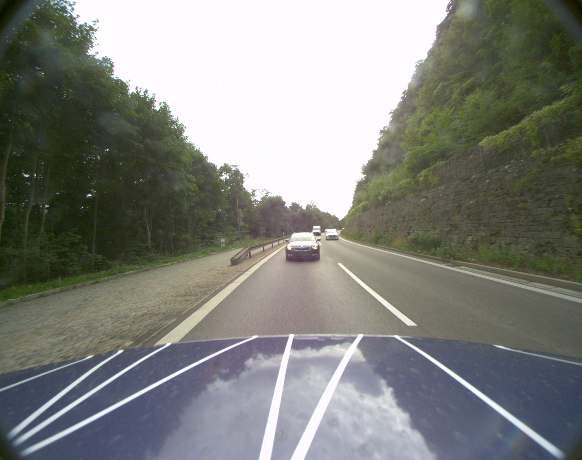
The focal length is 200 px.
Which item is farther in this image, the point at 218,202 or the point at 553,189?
the point at 218,202

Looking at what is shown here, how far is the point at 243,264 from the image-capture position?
10.9 m

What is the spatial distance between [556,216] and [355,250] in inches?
398

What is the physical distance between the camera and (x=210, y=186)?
82.9ft

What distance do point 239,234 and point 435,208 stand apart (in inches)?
1419

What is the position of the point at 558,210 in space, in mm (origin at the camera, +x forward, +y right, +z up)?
(6139, 8017, 648)

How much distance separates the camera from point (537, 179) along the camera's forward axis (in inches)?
268

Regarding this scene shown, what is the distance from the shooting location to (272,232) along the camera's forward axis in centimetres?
5775

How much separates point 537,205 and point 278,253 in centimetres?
1279

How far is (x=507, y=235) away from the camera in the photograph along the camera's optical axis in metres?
7.38

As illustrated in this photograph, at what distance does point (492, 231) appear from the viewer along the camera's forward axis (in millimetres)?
7988

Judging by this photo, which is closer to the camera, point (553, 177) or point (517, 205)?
point (553, 177)

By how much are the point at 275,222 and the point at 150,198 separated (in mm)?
44205

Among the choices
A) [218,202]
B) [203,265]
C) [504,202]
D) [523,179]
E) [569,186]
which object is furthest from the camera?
[218,202]

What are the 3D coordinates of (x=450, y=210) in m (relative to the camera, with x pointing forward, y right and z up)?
(10.39, 8.04, 1.12)

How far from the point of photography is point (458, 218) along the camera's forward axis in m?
10.1

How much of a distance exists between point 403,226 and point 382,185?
29.6 feet

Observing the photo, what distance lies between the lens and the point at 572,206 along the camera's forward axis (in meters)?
5.77

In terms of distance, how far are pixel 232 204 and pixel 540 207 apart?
1960 inches

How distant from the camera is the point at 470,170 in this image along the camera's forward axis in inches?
418

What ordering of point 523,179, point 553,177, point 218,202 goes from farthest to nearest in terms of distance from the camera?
point 218,202 → point 523,179 → point 553,177

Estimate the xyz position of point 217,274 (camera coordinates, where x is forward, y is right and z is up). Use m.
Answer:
(8.74, -3.18, -1.79)
